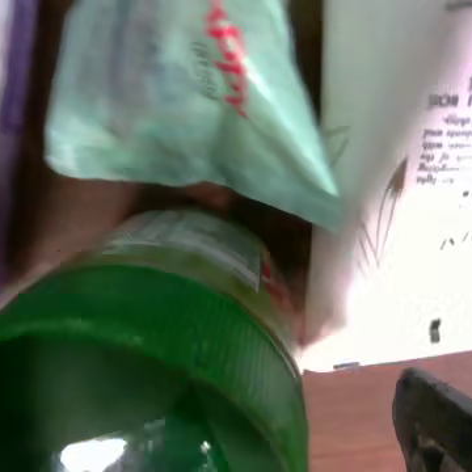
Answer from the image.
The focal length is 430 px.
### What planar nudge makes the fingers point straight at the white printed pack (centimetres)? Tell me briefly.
5.6 cm right and 4.8 cm up, then it's aligned.

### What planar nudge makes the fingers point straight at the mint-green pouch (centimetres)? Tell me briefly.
0.1 cm right and 5.9 cm up, then it's aligned.

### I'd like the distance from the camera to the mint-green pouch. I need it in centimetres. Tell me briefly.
Around 8.6 cm.

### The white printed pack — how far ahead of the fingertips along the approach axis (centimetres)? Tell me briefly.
About 1.0 cm.

